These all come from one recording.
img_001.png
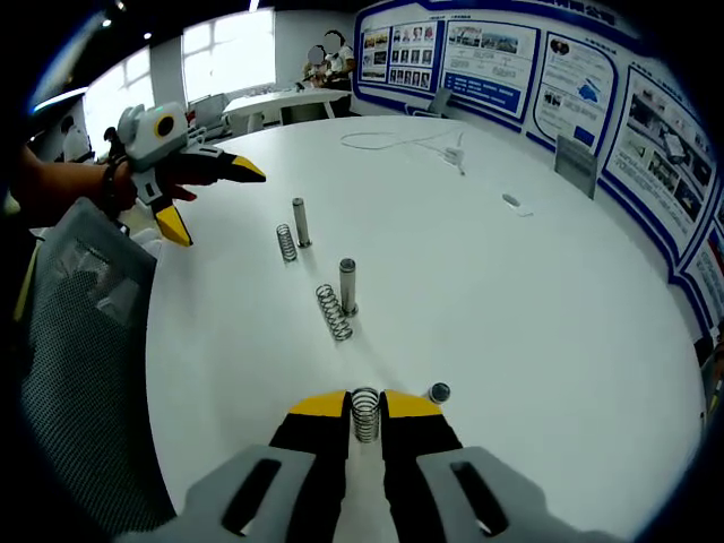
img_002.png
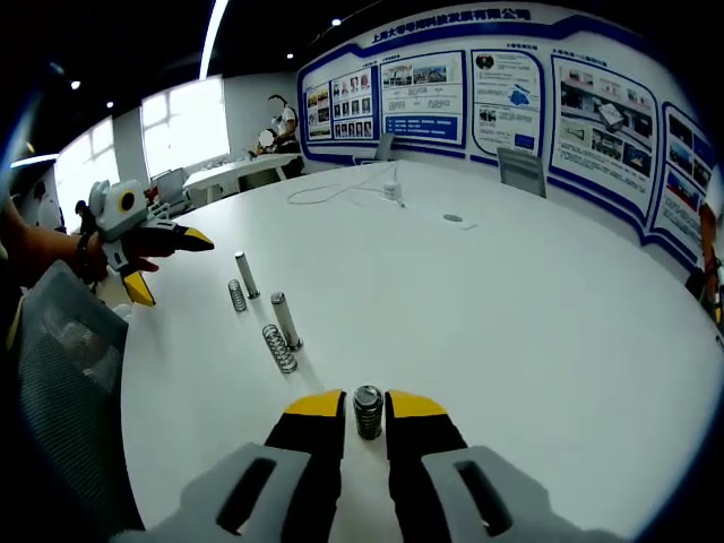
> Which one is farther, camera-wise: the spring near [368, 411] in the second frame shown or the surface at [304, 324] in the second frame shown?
Looking at the spring near [368, 411] in the second frame shown and the surface at [304, 324] in the second frame shown, the one further back is the surface at [304, 324] in the second frame shown.
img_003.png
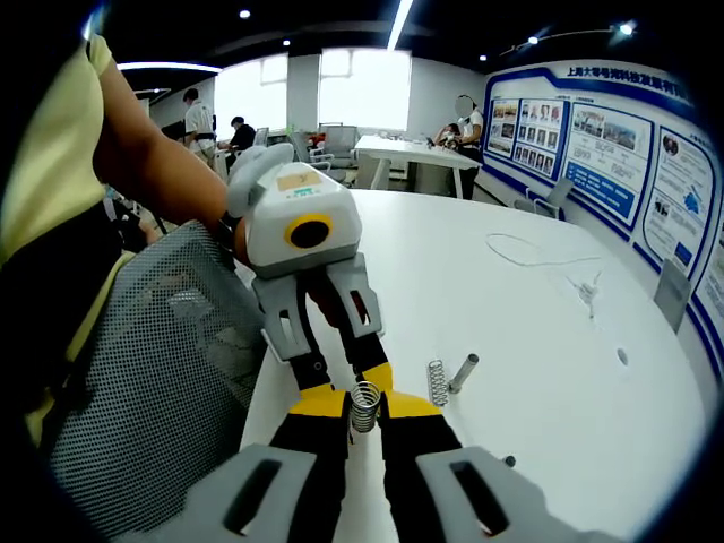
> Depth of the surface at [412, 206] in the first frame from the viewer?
The photo places the surface at [412, 206] in the first frame at a depth of 13.0 inches.
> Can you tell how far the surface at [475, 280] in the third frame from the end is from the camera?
In camera coordinates, the surface at [475, 280] in the third frame from the end has a depth of 9.5 inches.
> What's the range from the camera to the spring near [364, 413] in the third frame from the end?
The spring near [364, 413] in the third frame from the end sits 4.5 inches from the camera.
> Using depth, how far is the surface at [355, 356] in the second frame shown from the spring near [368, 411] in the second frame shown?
The Euclidean distance from the surface at [355, 356] in the second frame shown to the spring near [368, 411] in the second frame shown measures 3.3 inches.
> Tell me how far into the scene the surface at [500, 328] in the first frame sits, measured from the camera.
The distance between the lens and the surface at [500, 328] in the first frame is 8.0 inches.
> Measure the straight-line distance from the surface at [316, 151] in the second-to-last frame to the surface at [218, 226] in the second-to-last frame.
The actual distance between the surface at [316, 151] in the second-to-last frame and the surface at [218, 226] in the second-to-last frame is close to 163.9 inches.
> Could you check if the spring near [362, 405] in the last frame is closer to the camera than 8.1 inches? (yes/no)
Yes.
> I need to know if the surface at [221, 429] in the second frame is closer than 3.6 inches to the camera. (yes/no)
No.
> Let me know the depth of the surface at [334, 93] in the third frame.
The distance from the camera to the surface at [334, 93] in the third frame is 129.2 inches.
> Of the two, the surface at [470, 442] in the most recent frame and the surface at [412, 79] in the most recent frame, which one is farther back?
In terms of distance to the camera, between the surface at [470, 442] in the most recent frame and the surface at [412, 79] in the most recent frame the larger belongs to the surface at [412, 79] in the most recent frame.
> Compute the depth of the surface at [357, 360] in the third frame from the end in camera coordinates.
In camera coordinates, the surface at [357, 360] in the third frame from the end has a depth of 7.1 inches.
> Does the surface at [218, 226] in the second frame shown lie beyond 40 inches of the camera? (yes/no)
No.
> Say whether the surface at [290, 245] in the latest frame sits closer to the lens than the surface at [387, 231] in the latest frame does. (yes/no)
Yes.
